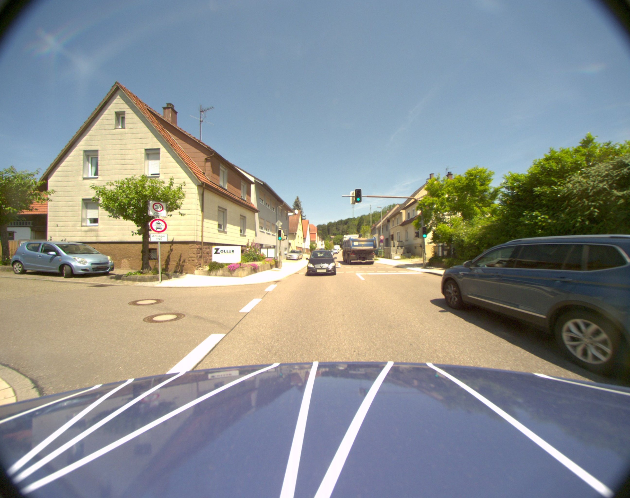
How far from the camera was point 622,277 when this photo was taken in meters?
3.07

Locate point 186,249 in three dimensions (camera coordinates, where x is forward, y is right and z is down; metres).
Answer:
(11.85, -6.94, -0.13)

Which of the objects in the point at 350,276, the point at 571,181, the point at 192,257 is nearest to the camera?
the point at 571,181

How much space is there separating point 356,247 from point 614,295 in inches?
741

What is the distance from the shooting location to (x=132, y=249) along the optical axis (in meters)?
12.1

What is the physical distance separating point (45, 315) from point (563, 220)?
13964 mm

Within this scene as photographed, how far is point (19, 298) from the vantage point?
20.2 feet

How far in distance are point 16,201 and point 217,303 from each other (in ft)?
37.9

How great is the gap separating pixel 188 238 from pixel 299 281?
6746mm

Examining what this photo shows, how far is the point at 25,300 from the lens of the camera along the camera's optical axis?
605cm

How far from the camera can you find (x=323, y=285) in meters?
10.4

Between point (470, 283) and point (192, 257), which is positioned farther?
point (192, 257)

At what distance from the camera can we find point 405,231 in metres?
33.9

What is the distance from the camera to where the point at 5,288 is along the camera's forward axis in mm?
7434

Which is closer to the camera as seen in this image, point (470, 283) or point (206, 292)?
point (470, 283)

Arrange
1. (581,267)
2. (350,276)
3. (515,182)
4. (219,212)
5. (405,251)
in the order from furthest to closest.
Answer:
(405,251) → (219,212) → (350,276) → (515,182) → (581,267)

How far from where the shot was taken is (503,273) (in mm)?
3919

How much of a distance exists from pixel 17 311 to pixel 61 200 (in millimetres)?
11181

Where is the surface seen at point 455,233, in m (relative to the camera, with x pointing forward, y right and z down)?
(13.58, 8.53, -1.11)

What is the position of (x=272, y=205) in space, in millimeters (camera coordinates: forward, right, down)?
(25877, -5176, -5320)

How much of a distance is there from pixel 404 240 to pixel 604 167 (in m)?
28.0

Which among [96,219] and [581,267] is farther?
[96,219]

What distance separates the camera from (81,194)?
1236 cm
